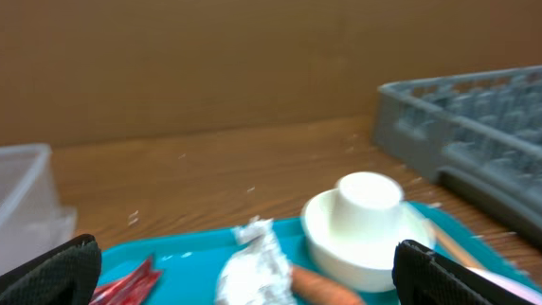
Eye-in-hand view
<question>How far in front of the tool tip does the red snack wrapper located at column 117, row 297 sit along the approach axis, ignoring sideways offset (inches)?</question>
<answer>4.2 in forward.</answer>
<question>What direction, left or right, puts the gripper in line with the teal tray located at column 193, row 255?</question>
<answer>Left for the teal tray located at column 193, row 255.</answer>
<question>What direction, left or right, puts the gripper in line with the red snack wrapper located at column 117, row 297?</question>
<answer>Left, no doubt.</answer>
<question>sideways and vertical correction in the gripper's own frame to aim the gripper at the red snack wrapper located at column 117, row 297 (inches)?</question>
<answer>It's 4.4 in left and 6.5 in down in the gripper's frame.</answer>
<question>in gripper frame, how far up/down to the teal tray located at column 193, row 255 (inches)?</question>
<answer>In gripper coordinates, the vertical correction needed to align with the teal tray located at column 193, row 255 is 7.2 in down.</answer>
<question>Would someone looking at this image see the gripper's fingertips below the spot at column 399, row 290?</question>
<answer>No.</answer>
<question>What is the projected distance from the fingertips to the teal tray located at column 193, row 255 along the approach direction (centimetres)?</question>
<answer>Around 17.4 cm to go.</answer>
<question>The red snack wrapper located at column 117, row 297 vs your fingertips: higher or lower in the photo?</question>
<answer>In the photo, the red snack wrapper located at column 117, row 297 appears lower than the fingertips.</answer>
